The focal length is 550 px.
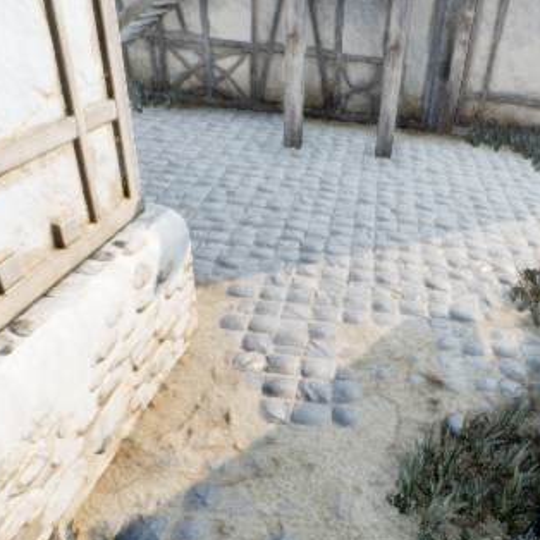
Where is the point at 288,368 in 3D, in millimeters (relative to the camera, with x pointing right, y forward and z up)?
(149, 4034, -746)

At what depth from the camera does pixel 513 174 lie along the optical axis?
8176 mm

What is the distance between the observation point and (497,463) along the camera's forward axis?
289 cm

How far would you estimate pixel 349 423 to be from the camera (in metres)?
3.51

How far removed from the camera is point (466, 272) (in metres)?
5.40

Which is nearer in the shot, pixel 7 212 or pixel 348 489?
pixel 7 212

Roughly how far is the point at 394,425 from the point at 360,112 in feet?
25.3

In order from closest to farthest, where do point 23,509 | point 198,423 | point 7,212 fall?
point 23,509, point 7,212, point 198,423

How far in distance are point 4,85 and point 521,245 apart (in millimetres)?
5177

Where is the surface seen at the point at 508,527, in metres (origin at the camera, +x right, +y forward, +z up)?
(1.31, 2.69, -1.41)

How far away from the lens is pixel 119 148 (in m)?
3.63

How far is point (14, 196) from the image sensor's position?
2.81m

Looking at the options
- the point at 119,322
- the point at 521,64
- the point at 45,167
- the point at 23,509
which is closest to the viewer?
the point at 23,509

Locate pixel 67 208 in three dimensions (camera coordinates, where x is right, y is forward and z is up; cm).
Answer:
(-103, 321, 28)

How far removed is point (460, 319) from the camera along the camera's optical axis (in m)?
4.64

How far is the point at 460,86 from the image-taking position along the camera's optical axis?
31.7 feet

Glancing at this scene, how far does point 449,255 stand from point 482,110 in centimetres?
508

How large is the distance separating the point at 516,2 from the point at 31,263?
890cm

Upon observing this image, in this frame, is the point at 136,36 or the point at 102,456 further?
the point at 136,36

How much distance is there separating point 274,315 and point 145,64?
7313mm

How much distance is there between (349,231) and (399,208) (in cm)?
100

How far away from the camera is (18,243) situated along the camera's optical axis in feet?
9.37

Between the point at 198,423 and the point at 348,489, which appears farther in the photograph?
the point at 198,423
